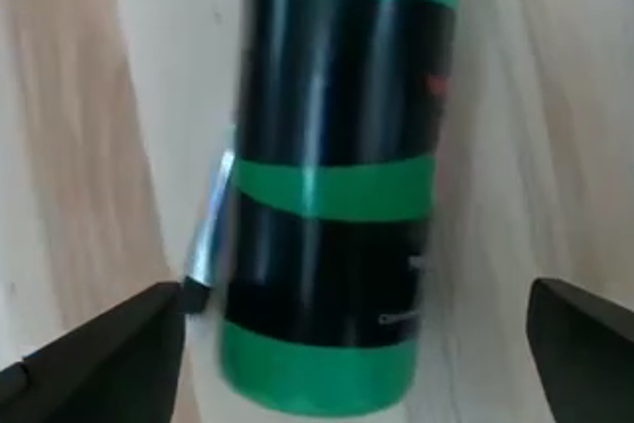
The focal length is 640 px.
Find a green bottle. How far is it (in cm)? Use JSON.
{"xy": [336, 176], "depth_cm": 9.3}
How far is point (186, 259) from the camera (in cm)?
13.3
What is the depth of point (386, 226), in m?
0.096
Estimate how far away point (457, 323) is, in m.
0.119
